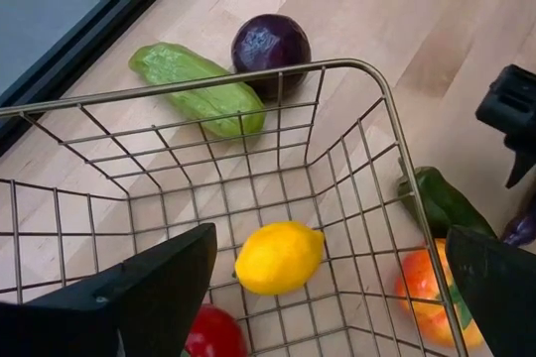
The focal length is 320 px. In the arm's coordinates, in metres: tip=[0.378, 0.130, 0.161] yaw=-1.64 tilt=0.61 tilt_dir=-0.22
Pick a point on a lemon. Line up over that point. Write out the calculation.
Lemon: pixel (278, 259)
Spot straight below the gripper: (301, 252)
Error right in the image ≈ -0.017 m
Error up in the image ≈ -0.004 m
Image right, in the arm's axes = (cos(yaw), sin(yaw)) = (cos(-1.64), sin(-1.64)) = (-0.069, -0.998)
Image up, in the arm's axes = (-sin(yaw), cos(yaw)) = (0.998, -0.069)
Move = error right × image right + error up × image up = -0.017 × (-0.069, -0.998) + (-0.004) × (0.998, -0.069) = (-0.003, 0.017) m
Goal = tip + move = (0.378, 0.130) + (-0.003, 0.017) = (0.375, 0.147) m
Distance to move = √((-0.003)² + 0.017²) = 0.017 m
Lined up to begin with (within 0.02 m)? 0.017 < 0.02, so yes
